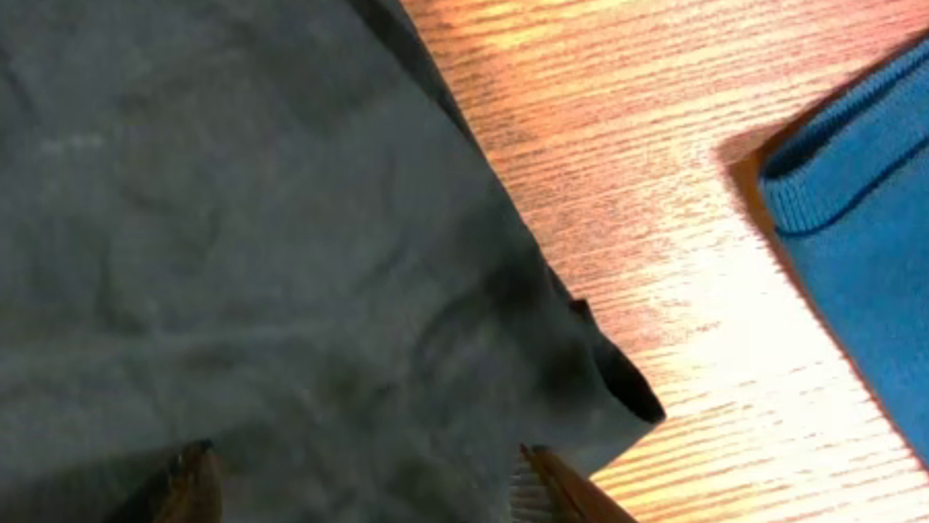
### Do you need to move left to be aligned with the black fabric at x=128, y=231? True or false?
True.

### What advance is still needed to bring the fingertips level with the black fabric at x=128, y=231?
Depth-wise, along the approach, the black fabric at x=128, y=231 lies in front of the fingers by 87 millimeters.

